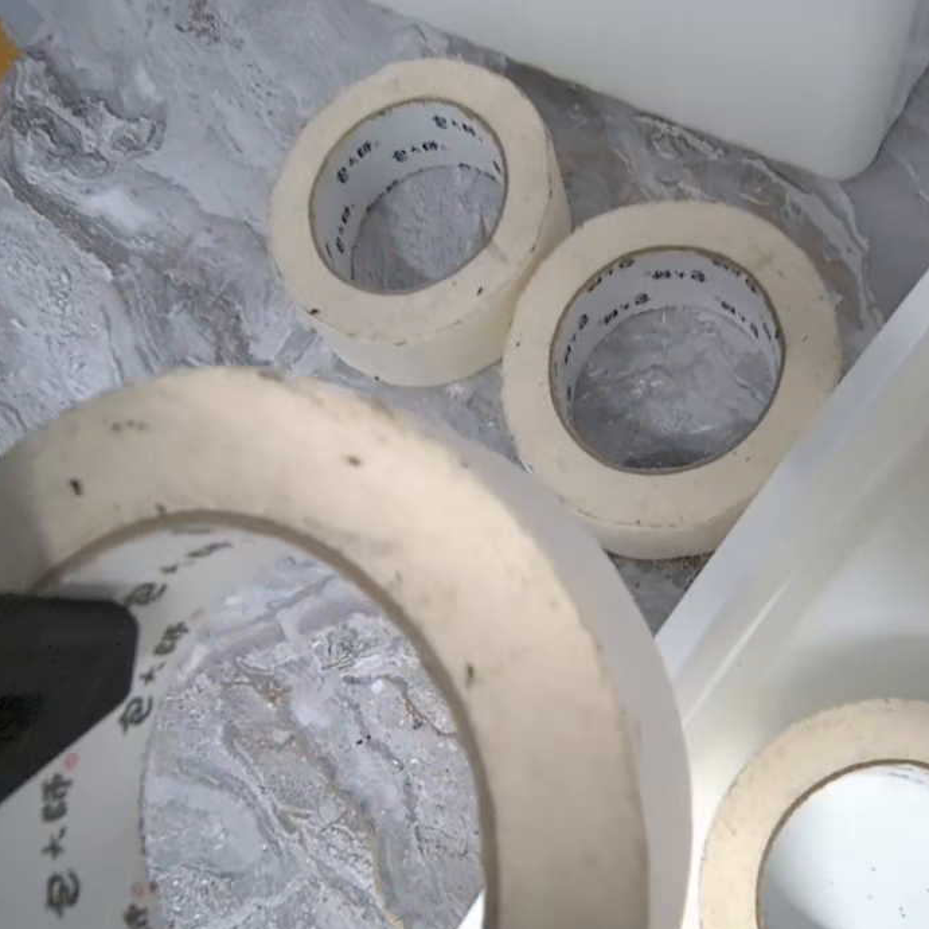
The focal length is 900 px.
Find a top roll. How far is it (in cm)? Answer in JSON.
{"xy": [422, 117], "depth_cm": 37.5}
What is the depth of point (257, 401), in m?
0.11
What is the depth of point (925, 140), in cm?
35.2
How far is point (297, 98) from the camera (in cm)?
40.9
